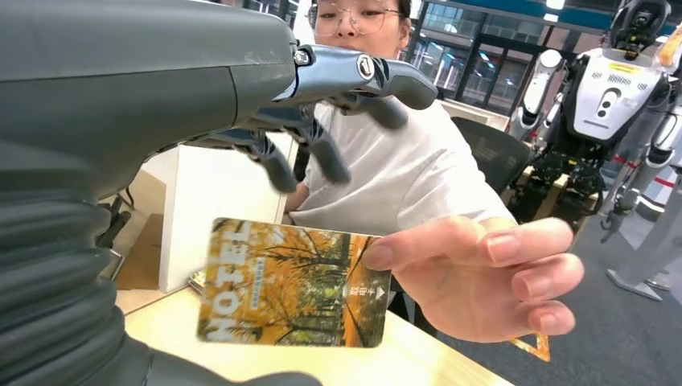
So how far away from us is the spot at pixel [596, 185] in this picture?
Approx. 1.61 metres.
